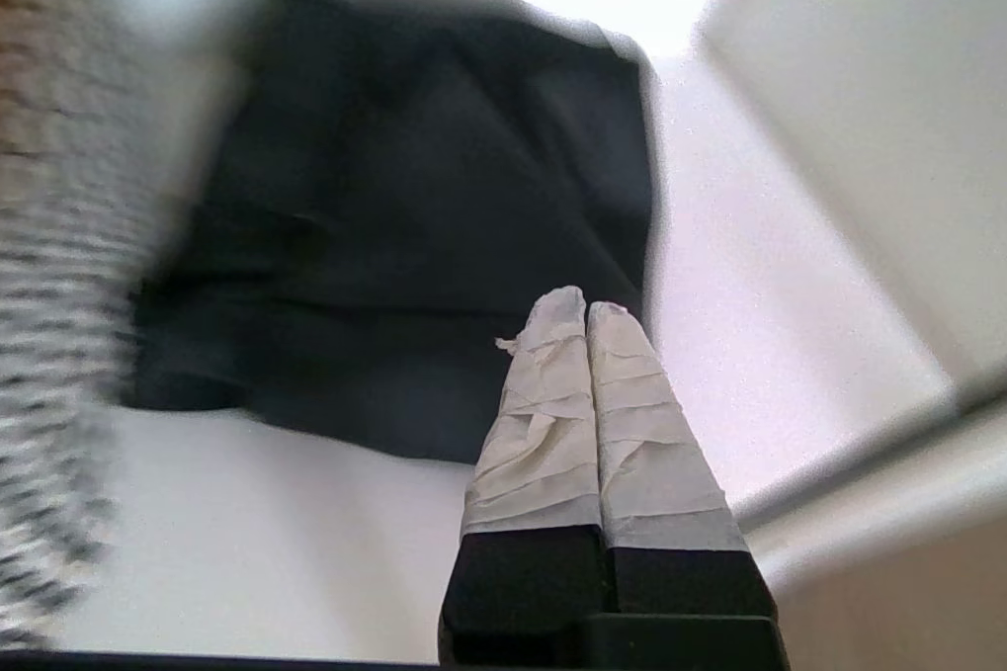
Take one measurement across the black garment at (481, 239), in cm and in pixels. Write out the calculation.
Real size ≈ 28.1 cm
Endpoints: (205, 188), (643, 269)
Size in the image = √((643 - 205)² + (269 - 188)²) = 445 px
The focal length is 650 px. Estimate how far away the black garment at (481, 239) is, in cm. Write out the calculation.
Distance from the camera = focal length × real size / size in the image = 650 × 28.1 / 445 = 41.0 cm
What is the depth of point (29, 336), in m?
0.24
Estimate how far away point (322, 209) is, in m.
0.38
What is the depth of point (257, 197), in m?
0.39
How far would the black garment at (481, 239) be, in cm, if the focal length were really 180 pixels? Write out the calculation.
Distance from the camera = focal length × real size / size in the image = 180 × 28.1 / 445 = 11.4 cm
